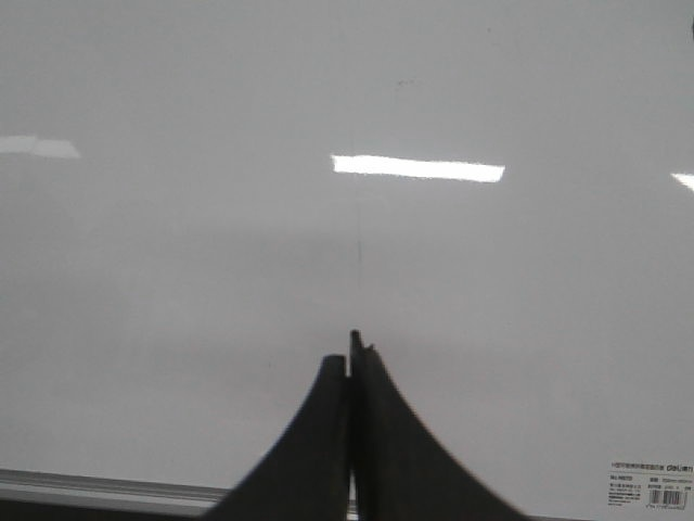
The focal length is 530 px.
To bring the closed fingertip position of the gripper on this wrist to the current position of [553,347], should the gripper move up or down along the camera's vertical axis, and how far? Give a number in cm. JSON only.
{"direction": "down", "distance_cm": 2.3}

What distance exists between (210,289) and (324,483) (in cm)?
25.0

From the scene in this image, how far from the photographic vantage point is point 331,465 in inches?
2.87

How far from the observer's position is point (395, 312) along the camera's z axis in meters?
0.301

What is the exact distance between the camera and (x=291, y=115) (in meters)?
0.300

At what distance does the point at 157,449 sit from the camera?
319mm

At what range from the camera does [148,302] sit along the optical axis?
31.0 cm

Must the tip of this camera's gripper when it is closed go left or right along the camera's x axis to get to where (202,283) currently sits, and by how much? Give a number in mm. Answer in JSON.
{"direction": "left", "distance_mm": 84}

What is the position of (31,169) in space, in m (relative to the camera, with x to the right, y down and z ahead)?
(-0.180, -0.045, 0.311)

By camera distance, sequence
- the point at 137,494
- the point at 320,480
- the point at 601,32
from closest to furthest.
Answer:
1. the point at 320,480
2. the point at 601,32
3. the point at 137,494

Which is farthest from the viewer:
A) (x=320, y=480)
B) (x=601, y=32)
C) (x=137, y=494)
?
(x=137, y=494)

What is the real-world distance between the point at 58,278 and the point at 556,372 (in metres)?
0.289

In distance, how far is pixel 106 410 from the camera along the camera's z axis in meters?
0.317

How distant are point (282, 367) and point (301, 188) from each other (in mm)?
103

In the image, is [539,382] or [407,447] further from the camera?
[539,382]

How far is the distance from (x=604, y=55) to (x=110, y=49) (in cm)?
27.4

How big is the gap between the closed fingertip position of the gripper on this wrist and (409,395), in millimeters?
197

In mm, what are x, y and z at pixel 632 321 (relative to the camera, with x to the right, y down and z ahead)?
(158, 40, 295)

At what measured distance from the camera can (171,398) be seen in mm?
314

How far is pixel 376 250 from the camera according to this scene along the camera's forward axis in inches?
11.83

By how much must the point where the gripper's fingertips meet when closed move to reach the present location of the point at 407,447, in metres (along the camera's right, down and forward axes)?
(0.006, -0.003, -0.040)

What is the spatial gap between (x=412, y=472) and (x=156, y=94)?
285 mm

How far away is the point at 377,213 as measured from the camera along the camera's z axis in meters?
0.300

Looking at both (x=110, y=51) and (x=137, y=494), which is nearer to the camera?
(x=110, y=51)

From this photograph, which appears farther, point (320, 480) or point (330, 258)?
point (330, 258)

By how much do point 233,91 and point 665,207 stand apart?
246mm

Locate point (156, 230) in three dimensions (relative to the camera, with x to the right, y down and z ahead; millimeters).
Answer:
(-107, -10, 307)
